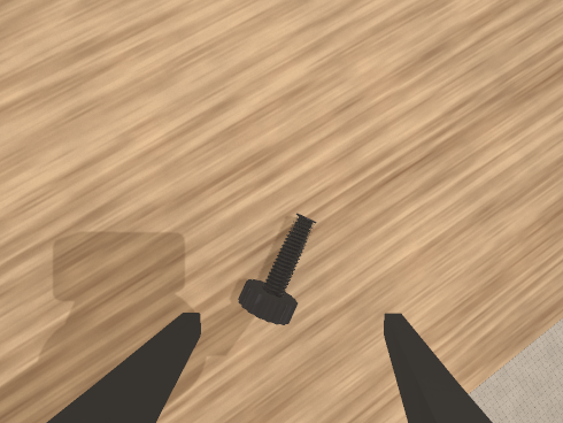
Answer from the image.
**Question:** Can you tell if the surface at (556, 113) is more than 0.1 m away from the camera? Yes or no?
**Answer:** Yes.

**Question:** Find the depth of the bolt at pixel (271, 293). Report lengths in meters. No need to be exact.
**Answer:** 0.22

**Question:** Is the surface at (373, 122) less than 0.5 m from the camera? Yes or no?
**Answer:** Yes.

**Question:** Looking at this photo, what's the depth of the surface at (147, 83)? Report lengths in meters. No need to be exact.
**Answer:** 0.24

